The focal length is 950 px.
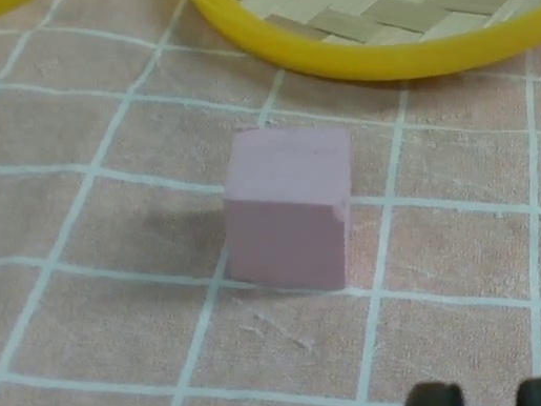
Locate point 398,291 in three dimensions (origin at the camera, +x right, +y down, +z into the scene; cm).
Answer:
(3.8, 2.7, 28.5)

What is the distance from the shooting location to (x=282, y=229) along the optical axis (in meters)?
0.273

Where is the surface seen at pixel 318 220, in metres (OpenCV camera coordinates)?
(0.013, 0.005, 0.268)

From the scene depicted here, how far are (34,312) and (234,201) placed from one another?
68 millimetres

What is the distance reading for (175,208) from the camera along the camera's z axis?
12.52 inches

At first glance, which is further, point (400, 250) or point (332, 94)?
point (332, 94)

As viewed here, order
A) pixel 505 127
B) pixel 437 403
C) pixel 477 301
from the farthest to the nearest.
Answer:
pixel 505 127
pixel 477 301
pixel 437 403

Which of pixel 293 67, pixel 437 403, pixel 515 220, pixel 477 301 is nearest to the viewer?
pixel 437 403

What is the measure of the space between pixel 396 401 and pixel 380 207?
0.253 feet

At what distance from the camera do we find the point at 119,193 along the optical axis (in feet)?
1.065

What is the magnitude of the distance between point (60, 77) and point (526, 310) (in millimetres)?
196

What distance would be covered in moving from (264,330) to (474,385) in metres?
0.062

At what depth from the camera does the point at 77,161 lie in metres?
0.335

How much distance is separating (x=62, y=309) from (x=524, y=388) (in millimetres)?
202

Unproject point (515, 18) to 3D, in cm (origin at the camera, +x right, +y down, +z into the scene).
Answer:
(8.8, -6.7, 33.7)

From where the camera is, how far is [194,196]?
322 millimetres

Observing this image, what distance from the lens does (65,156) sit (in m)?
0.339

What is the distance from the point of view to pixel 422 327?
0.898ft

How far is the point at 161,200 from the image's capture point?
32.2 centimetres

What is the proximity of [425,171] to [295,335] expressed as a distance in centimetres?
8.1

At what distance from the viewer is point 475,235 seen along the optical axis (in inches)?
11.84

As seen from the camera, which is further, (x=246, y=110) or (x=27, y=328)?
(x=246, y=110)

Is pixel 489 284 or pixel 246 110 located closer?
pixel 489 284
